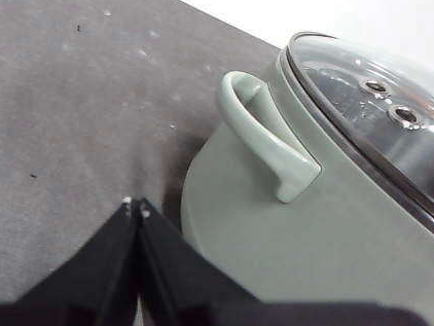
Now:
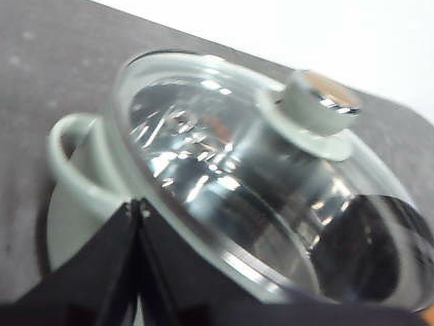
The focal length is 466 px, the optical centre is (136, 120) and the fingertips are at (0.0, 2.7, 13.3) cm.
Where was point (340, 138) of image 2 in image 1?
out of view
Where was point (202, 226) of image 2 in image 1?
[416, 190]
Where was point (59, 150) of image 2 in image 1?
[235, 96]
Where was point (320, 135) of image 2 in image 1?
out of view
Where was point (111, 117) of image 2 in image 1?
[281, 82]
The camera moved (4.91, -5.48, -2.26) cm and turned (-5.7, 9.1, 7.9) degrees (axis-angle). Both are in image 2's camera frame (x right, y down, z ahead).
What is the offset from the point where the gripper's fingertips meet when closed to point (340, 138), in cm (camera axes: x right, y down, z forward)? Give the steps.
Same point in image 1: out of view, so can't triangulate
Depth ≈ 28.9 cm
Right of the camera = (x − centre x) × depth ÷ focal length = (340 − 136) × 28.9 ÷ 466 = 12.7 cm
Down from the camera = (y − centre y) × depth ÷ focal length = (138 − 120) × 28.9 ÷ 466 = 1.1 cm
Offset = (right, down, depth) − fingertips = (12.7, 1.1, 28.9) − (0.0, 2.7, 13.3) = (12.7, -1.6, 15.6) cm
Between the fingers? no
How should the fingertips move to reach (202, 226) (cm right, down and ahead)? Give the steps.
Same point in image 1: (416, 190)
Lens distortion: small
Corrected for the turn = (416, 190) rotated by (5.7, -9.1, -7.9) degrees = (325, 109)
Parallax in x = 325 − 202 = 123 px
Pixels from centre = 325 − 136 = 189 px
Depth = (focal length × move right − pixels from centre × move ahead) ÷ parallax = (466 × 4.91 − 189 × (-2.26)) ÷ 123 = (2288.06 − (-427.14)) ÷ 123 = 2715.2 ÷ 123 = 22.1 cm
Right of the camera = (x − centre x) × depth ÷ focal length = (202 − 136) × 22.1 ÷ 466 = 3.1 cm
Down from the camera = (y − centre y) × depth ÷ focal length = (226 − 120) × 22.1 ÷ 466 = 5.0 cm
Offset = (right, down, depth) − fingertips = (3.1, 5.0, 22.1) − (0.0, 2.7, 13.3) = (3.1, 2.3, 8.8) cm
Between the fingers? no
